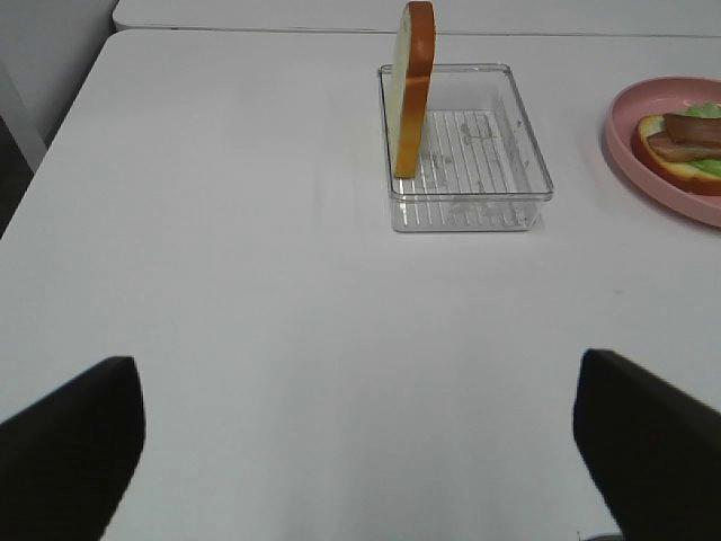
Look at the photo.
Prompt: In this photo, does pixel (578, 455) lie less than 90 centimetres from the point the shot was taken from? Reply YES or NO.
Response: YES

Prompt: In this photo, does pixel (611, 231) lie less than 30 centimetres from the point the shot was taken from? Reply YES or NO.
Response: NO

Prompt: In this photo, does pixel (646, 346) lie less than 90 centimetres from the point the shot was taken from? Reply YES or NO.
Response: YES

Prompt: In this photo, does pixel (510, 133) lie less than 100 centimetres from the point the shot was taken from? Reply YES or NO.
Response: YES

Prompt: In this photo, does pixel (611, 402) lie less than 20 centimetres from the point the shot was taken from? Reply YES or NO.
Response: YES

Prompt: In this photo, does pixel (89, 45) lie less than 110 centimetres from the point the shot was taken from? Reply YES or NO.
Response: YES

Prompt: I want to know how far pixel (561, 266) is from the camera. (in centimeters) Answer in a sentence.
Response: Pixel (561, 266) has a depth from the camera of 45.8 centimetres.

